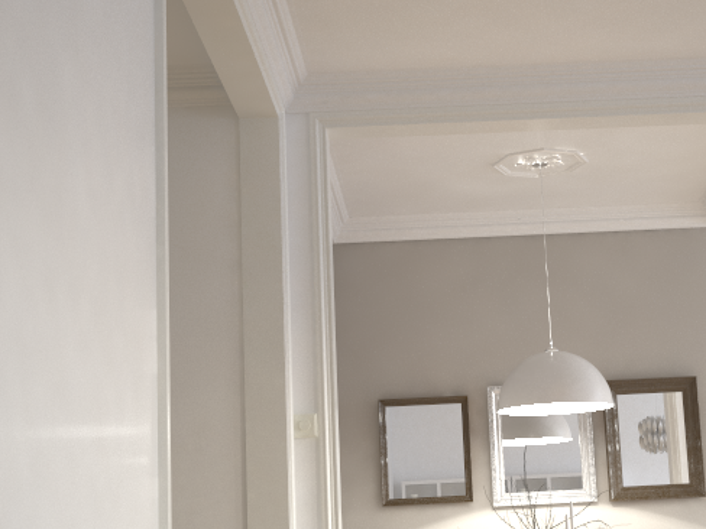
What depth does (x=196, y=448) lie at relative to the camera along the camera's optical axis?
4.53 m

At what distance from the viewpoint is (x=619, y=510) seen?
259 inches

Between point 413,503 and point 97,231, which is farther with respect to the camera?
point 413,503

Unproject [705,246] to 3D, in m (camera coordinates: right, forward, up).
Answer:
(1.91, 6.85, 0.10)

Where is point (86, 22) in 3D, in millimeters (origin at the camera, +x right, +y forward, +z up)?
(-422, 2112, 385)

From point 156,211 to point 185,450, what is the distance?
6.98ft

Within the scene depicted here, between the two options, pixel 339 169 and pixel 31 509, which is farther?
pixel 339 169

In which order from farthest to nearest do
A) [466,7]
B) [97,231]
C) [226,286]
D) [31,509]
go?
[226,286] → [466,7] → [97,231] → [31,509]

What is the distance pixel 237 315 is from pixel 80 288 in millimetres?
2644

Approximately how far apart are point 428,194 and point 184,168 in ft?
6.59

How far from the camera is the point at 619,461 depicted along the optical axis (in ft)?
21.7

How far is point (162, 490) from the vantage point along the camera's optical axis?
2442 millimetres

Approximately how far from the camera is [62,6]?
1982mm

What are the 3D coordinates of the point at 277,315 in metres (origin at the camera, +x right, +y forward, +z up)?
(-0.27, 4.61, -0.18)

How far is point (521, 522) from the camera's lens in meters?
6.60

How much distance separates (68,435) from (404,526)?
494 centimetres

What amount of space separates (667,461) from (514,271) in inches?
51.4

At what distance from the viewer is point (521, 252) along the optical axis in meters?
6.91

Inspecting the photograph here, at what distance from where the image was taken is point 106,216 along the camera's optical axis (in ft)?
7.12

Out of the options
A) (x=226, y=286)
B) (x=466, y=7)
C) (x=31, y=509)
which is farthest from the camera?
(x=226, y=286)

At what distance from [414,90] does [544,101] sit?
0.49m

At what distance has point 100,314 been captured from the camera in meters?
2.10

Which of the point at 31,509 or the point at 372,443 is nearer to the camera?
the point at 31,509
